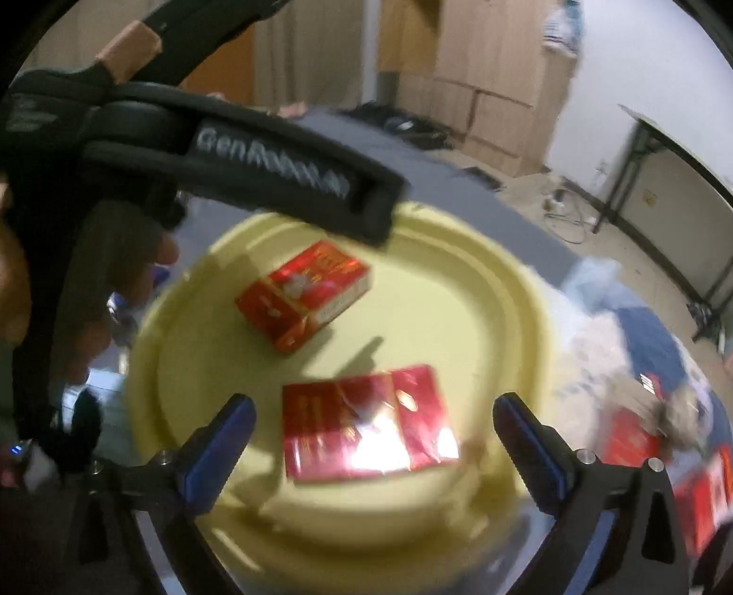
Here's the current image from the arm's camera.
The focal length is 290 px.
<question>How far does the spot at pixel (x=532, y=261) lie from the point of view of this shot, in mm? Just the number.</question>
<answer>315</answer>
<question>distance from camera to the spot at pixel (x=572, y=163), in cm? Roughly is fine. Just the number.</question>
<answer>147</answer>
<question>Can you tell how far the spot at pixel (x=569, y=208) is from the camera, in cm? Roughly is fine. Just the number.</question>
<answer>138</answer>
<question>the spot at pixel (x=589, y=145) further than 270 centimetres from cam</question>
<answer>no</answer>
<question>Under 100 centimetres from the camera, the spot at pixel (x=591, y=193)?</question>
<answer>no</answer>
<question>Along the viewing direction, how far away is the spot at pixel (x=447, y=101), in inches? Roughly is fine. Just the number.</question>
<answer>64</answer>
